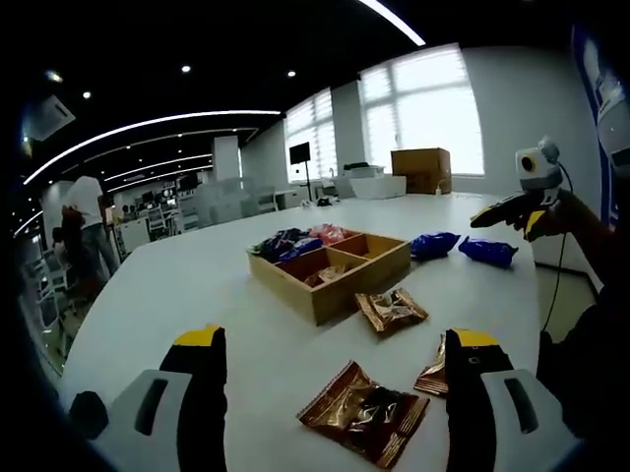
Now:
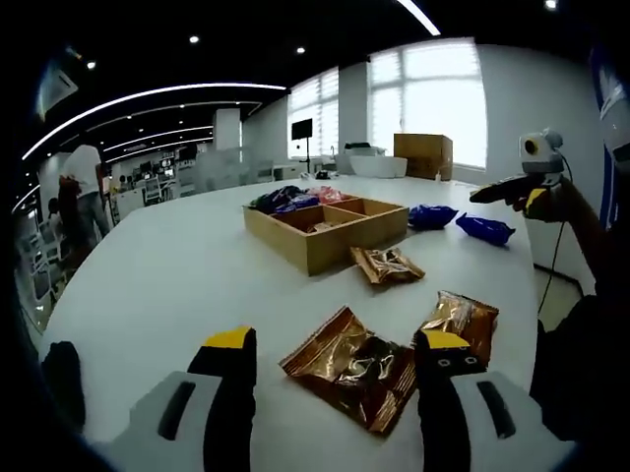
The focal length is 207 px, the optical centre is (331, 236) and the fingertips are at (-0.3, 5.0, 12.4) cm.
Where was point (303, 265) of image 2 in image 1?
[310, 316]
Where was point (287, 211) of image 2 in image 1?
[291, 258]
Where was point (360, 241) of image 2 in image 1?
[365, 284]
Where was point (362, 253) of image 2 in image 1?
[367, 298]
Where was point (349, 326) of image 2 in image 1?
[356, 379]
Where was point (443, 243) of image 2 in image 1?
[447, 272]
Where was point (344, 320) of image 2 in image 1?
[351, 374]
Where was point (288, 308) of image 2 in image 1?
[299, 361]
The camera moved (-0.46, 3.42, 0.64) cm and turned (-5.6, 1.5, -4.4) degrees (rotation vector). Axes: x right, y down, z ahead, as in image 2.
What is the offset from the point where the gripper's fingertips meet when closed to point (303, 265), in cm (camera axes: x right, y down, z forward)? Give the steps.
Same point in image 1: (310, 316)
Lens distortion: too large to triangulate
Depth by eye ≈ 22.1 cm
Right of the camera = (x − centre x) × depth / focal length = (303 − 331) × 22.1 / 207 = -3.0 cm
Down from the camera = (y − centre y) × depth / focal length = (265 − 236) × 22.1 / 207 = 3.1 cm
From the fingertips = (right, down, depth) − fingertips = (-3.0, 3.1, 22.1) − (-0.3, 5.0, 12.4) = (-2.7, -1.9, 9.7) cm
Would closing now pinch that exact spot? no
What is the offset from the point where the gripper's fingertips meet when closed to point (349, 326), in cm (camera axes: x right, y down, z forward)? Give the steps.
Same point in image 1: (356, 379)
Lens distortion: too large to triangulate
Depth by eye ≈ 13.1 cm
Right of the camera ≈ 1.2 cm
Down from the camera ≈ 6.1 cm
From the fingertips = (right, down, depth) − fingertips = (1.2, 6.1, 13.1) − (-0.3, 5.0, 12.4) = (1.5, 1.1, 0.7) cm
Would closing now pinch that exact spot? maybe
